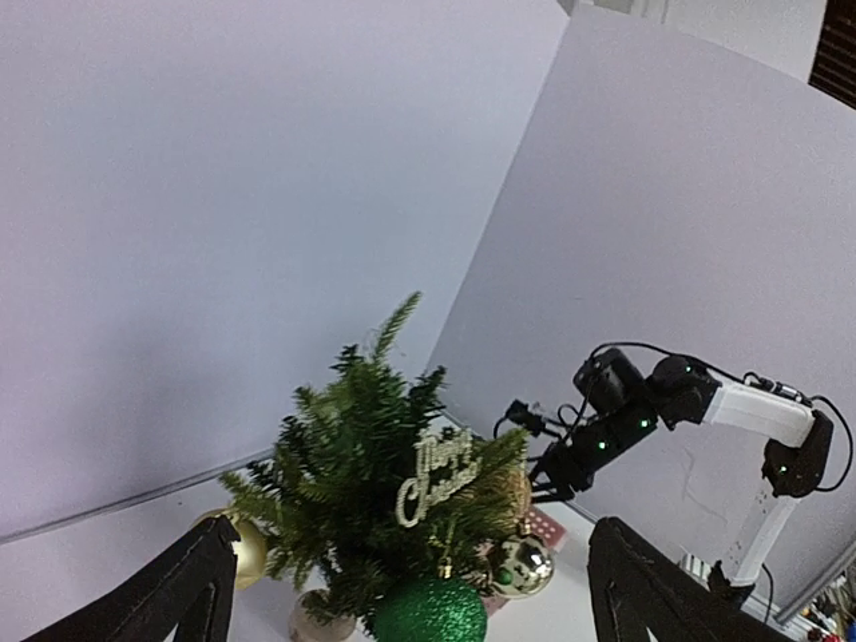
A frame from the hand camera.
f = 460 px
The tool-frame vertical offset from the gripper line to the green glitter ball located at <430, 609> comes out to 0.189 m down.
To reach the shiny gold ball located at <522, 561>, the hand has to go right.
The gripper's remaining advance to be level with the green glitter ball located at <430, 609> is 0.083 m.
For the arm to point straight at the shiny gold ball located at <522, 561>, its up/down shift in the gripper's own frame is 0.219 m down.
To be in line with the green glitter ball located at <430, 609>, the fingertips should slide 0.009 m right.
Along the tool axis, the shiny gold ball located at <522, 561> sits beyond the tool tip by 0.139 m.
